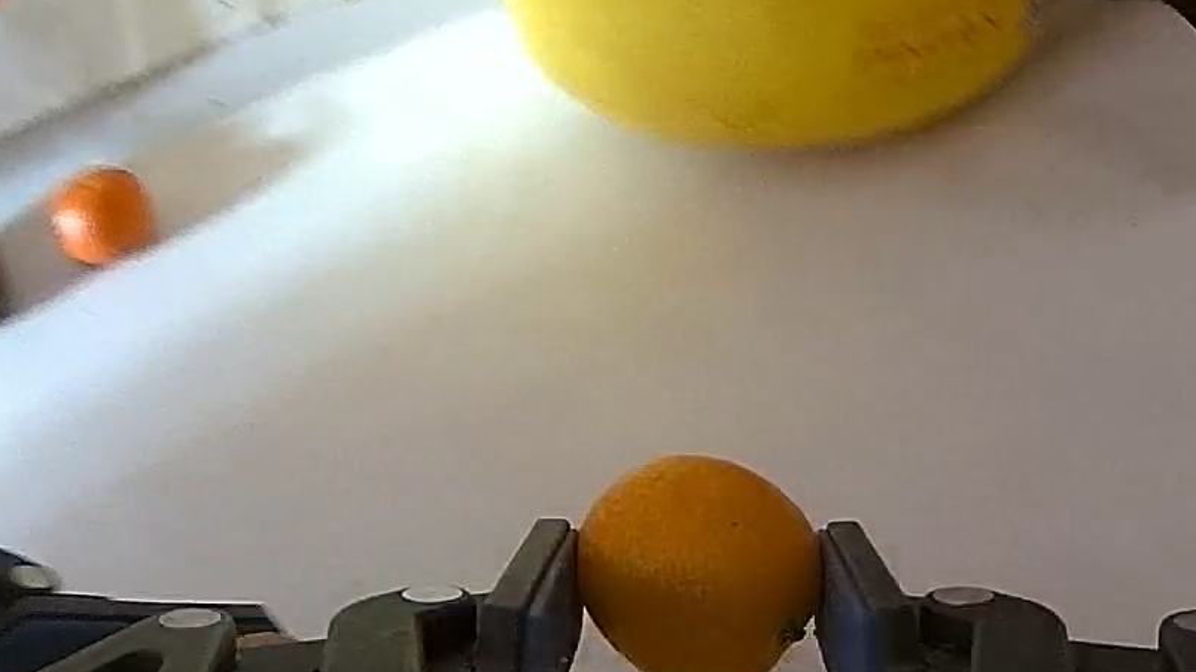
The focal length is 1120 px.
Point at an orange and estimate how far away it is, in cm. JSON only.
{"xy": [697, 563], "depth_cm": 12.7}
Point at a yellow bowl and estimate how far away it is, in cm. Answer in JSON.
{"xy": [846, 6], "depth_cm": 25.2}
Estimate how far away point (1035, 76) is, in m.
0.320
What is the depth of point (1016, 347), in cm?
24.2
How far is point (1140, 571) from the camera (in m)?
0.193
